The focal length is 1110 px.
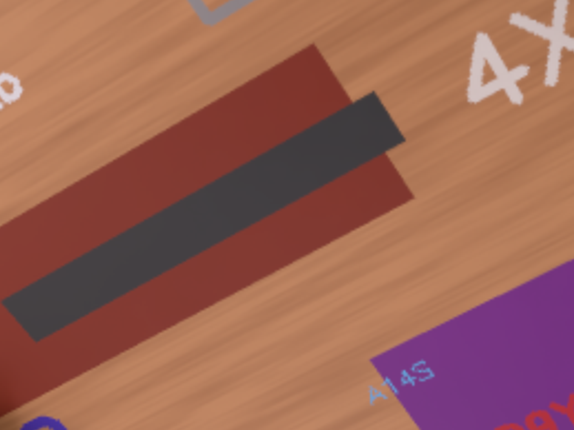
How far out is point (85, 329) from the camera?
0.239 m

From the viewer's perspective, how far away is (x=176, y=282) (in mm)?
232

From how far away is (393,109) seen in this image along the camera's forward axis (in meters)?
0.212

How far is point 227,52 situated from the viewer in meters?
0.208

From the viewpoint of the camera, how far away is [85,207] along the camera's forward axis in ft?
0.738

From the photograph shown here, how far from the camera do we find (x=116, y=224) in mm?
227
